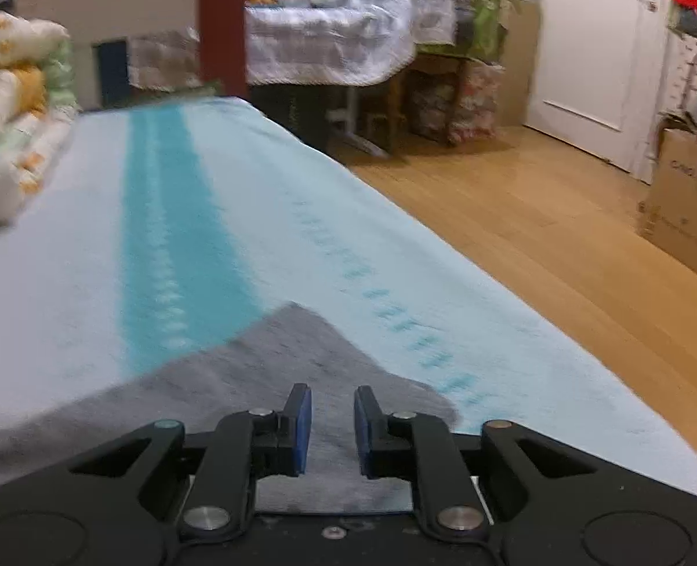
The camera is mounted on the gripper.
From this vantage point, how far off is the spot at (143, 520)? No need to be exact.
51 mm

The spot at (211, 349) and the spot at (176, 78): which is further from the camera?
The spot at (176, 78)

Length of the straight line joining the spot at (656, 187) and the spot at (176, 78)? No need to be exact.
1569 mm

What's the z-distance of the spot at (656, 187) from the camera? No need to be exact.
1133 mm

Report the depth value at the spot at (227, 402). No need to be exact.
243 mm

